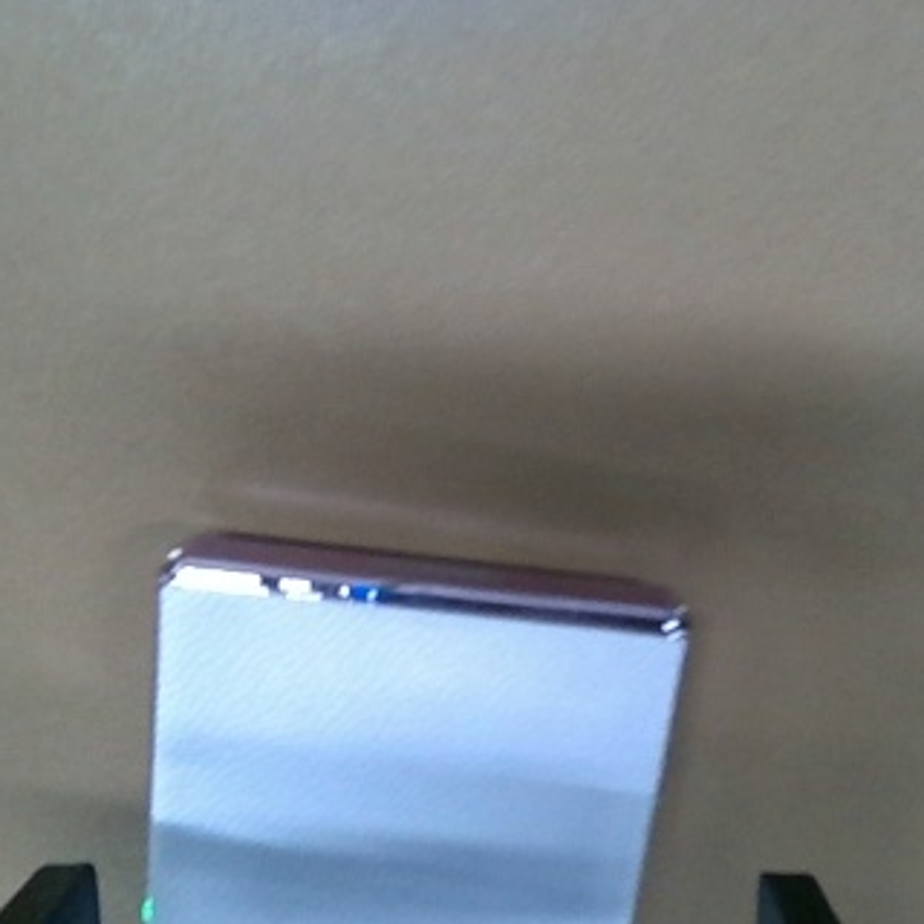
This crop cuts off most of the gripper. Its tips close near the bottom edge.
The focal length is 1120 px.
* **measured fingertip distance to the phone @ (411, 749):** 24 mm
